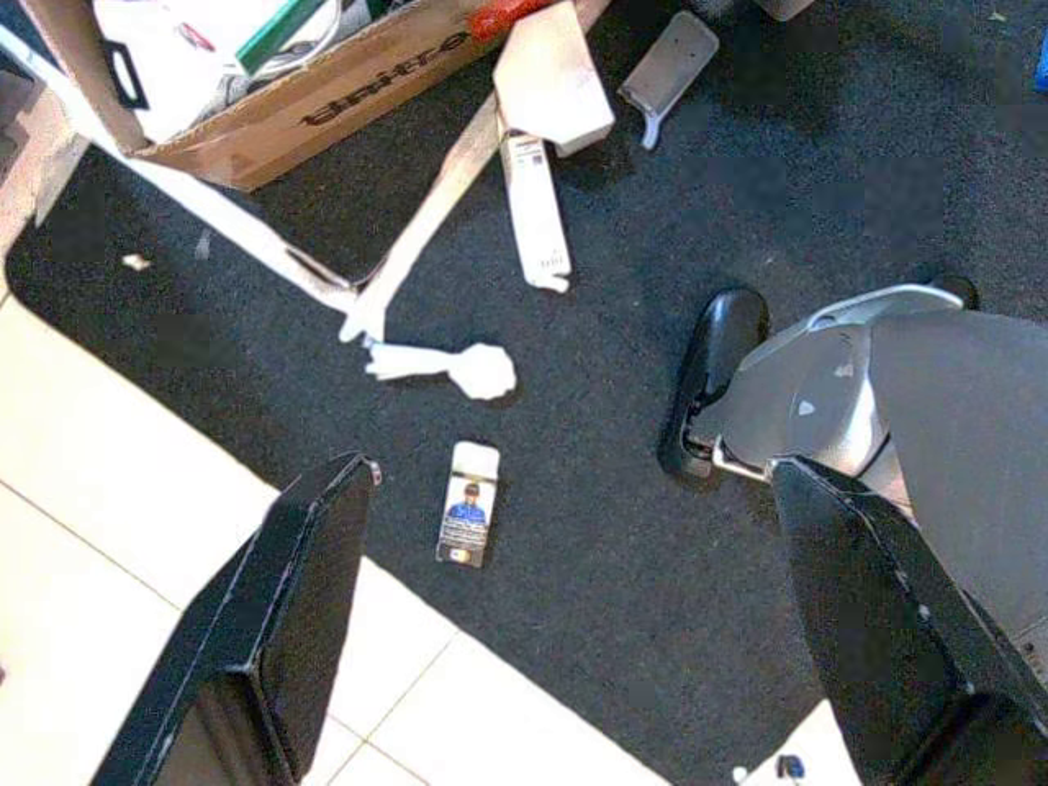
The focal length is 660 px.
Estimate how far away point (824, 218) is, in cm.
62.6
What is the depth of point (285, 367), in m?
0.652
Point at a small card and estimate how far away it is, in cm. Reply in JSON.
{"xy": [470, 506], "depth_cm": 64.9}
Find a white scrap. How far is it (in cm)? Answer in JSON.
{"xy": [444, 365], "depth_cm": 63.1}
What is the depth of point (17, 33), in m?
0.597
